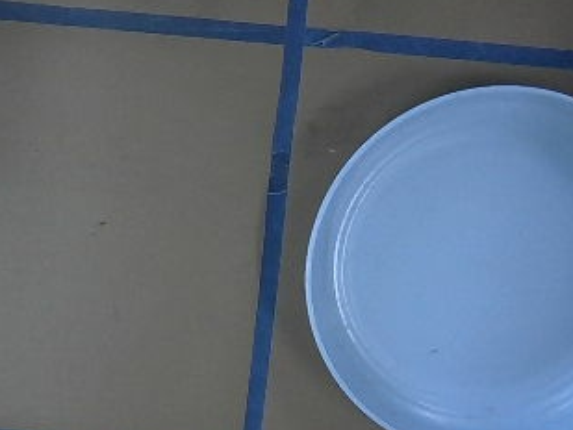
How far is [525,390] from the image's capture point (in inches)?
19.42

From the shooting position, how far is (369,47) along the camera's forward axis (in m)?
0.456

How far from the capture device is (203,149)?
0.461m

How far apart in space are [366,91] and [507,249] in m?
0.116

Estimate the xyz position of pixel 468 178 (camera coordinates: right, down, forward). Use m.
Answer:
(0.097, -0.020, 0.468)

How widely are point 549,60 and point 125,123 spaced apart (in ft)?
0.751

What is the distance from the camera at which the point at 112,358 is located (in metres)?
0.481

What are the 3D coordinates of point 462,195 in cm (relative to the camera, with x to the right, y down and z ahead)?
(9.5, -1.1, 47.0)

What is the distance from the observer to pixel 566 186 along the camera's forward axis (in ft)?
1.550

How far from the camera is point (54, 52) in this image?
0.446 m

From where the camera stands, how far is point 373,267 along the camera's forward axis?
0.474 metres

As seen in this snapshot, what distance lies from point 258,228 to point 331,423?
0.121 m

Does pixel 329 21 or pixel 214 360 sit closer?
pixel 329 21

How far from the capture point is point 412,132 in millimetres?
454

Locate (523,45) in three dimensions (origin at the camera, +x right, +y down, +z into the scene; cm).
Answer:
(12.6, -9.0, 46.0)

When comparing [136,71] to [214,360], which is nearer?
[136,71]

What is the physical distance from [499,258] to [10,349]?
276mm

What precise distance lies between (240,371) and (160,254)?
81 mm

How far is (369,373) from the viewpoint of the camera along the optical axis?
482 mm

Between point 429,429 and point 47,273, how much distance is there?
228 millimetres
